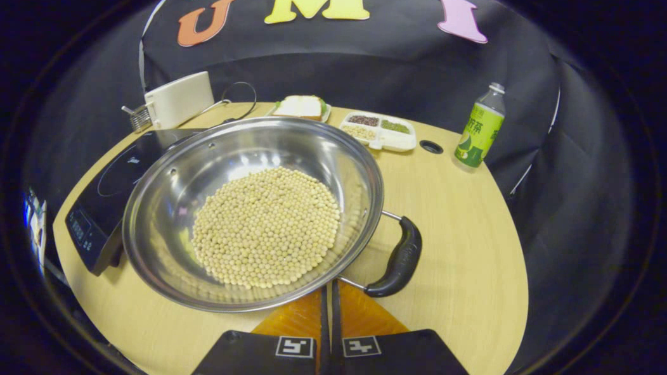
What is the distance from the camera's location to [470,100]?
0.514 m

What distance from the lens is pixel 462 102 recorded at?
532 millimetres

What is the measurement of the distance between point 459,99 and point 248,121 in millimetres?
653

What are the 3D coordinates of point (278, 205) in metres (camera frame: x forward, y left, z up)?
(0.221, 0.062, -0.022)

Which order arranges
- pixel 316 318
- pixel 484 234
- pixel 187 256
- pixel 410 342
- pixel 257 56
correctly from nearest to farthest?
1. pixel 410 342
2. pixel 316 318
3. pixel 187 256
4. pixel 484 234
5. pixel 257 56

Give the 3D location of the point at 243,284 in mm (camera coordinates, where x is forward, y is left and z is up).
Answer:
(149, 80, -96)

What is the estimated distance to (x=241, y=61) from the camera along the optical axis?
548mm

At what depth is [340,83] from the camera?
0.598 meters

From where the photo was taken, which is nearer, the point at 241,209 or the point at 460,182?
the point at 241,209

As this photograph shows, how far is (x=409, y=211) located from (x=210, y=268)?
0.821 ft

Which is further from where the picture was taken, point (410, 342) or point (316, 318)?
point (316, 318)

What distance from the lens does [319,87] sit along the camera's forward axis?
618mm

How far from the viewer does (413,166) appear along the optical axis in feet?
1.118

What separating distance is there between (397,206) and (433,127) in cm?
38.2

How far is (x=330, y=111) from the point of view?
52.1cm

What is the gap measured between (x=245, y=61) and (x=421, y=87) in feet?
2.009

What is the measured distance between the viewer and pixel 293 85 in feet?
2.044

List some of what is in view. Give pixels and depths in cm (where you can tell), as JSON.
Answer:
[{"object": "pot", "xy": [253, 214], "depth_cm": 21.0}, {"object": "tray", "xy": [380, 130], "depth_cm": 41.3}, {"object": "table", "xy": [477, 249], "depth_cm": 20.4}, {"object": "toaster", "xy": [179, 101], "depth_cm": 41.5}, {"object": "cooktop", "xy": [103, 189]}, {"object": "plate", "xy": [326, 114], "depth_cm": 47.0}]
